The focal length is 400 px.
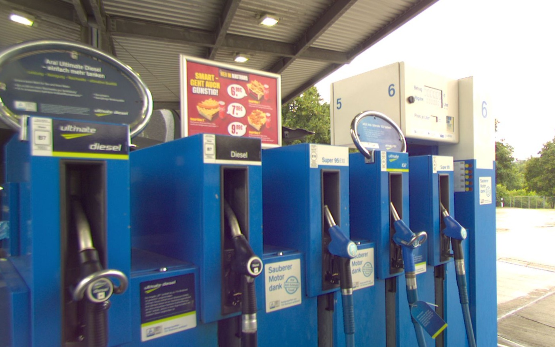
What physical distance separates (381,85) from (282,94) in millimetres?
633

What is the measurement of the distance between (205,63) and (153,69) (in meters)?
0.52

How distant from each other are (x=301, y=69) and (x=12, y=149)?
4.84 ft

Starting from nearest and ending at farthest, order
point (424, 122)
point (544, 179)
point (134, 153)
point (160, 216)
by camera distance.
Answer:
point (134, 153), point (424, 122), point (160, 216), point (544, 179)

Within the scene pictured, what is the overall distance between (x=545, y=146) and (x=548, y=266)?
54.0 meters

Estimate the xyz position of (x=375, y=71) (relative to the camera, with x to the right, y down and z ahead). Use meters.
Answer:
(0.50, -0.49, 1.97)

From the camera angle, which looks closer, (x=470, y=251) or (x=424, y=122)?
(x=424, y=122)

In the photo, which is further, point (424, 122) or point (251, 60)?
point (424, 122)

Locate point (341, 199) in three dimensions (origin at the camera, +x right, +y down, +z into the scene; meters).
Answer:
(0.33, 0.12, 1.96)

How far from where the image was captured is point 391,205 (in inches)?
86.4

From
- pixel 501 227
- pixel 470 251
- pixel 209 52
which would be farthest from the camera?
pixel 501 227

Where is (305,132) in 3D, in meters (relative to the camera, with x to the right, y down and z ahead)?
(0.11, -0.16, 1.56)

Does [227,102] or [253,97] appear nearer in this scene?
[227,102]

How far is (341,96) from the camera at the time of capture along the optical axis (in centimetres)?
222

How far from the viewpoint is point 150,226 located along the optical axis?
7.65 ft

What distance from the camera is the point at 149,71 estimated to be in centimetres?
113

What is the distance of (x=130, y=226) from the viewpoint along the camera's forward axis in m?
2.35

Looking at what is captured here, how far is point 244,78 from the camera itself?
4.84ft

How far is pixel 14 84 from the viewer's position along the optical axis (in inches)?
553

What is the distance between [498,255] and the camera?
8847mm

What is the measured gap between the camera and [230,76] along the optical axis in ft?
4.59

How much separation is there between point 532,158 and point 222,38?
63.1m

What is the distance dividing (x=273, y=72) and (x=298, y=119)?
33 cm
